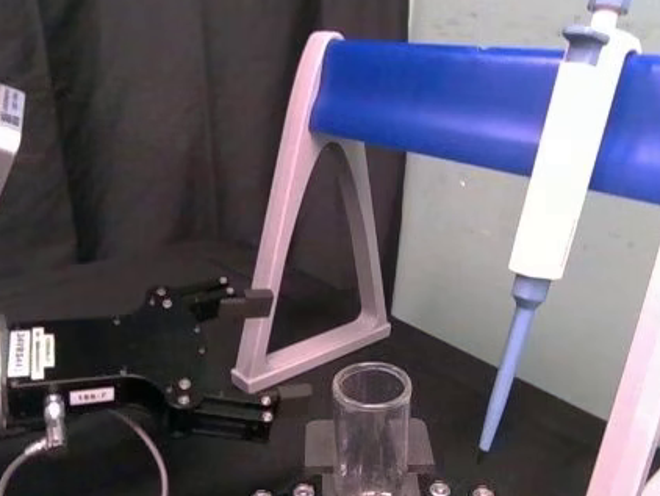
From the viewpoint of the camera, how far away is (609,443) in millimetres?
300

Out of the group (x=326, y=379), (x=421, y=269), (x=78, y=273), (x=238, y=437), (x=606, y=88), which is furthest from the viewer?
(x=421, y=269)

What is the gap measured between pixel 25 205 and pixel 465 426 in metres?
0.538

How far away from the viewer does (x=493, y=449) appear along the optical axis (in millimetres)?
446

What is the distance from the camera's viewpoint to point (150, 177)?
0.794 m

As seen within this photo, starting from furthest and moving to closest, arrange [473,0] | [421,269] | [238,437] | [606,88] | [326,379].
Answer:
[421,269] → [473,0] → [326,379] → [238,437] → [606,88]

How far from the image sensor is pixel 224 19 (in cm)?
76.4

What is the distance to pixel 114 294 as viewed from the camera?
2.229ft

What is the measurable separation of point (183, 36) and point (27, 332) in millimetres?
531

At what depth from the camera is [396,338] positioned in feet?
1.968

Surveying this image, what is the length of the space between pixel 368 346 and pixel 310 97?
9.70 inches

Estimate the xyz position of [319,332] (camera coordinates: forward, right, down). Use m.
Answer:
(0.615, -0.010, 0.084)

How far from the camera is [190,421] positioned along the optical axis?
1.033 feet

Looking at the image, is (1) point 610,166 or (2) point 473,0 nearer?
(1) point 610,166

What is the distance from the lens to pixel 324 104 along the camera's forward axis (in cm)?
45.6

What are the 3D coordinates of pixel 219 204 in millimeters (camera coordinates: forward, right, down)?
(864, -155, -62)

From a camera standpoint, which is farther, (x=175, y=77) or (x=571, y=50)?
(x=175, y=77)

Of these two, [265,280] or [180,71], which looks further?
[180,71]

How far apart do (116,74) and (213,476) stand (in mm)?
513

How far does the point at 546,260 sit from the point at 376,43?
203mm

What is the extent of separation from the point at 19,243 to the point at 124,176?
149 millimetres

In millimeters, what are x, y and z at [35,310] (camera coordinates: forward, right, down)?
(643, -311, 66)

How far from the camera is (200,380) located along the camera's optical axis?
0.319 m
